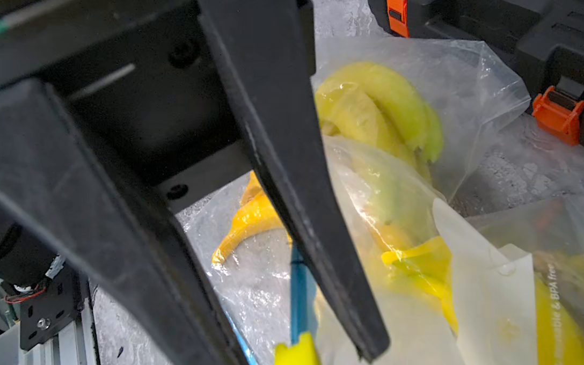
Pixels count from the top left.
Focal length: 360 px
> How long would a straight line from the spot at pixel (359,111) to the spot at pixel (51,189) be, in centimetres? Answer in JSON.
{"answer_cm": 26.3}
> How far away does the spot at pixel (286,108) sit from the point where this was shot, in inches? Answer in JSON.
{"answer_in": 3.1}
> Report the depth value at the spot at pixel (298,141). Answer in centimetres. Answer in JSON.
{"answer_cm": 8.0}
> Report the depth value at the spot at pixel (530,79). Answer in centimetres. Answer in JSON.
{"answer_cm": 30.2}
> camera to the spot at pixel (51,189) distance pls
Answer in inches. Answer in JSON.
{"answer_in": 2.7}
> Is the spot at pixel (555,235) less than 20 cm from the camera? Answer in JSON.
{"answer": false}
